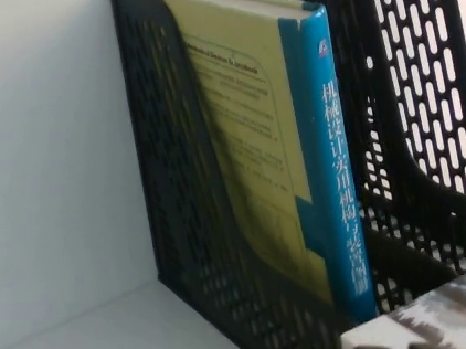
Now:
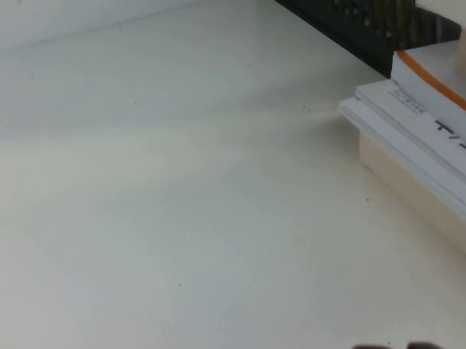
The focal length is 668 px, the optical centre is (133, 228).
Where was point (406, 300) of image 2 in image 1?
out of view
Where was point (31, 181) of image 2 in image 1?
out of view
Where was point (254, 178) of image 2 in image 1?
out of view
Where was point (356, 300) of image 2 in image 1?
out of view
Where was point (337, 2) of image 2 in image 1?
[236, 314]
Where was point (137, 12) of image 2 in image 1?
[46, 325]
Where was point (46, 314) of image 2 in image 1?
out of view
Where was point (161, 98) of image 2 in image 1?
out of view
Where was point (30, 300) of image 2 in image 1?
out of view
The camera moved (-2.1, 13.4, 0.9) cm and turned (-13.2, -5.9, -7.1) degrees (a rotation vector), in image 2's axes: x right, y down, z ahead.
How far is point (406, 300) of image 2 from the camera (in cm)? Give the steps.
In image 1: out of view, so can't triangulate
Depth ~ 32.2 cm
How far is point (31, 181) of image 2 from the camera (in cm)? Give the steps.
In image 1: out of view, so can't triangulate
Depth ~ 41.7 cm
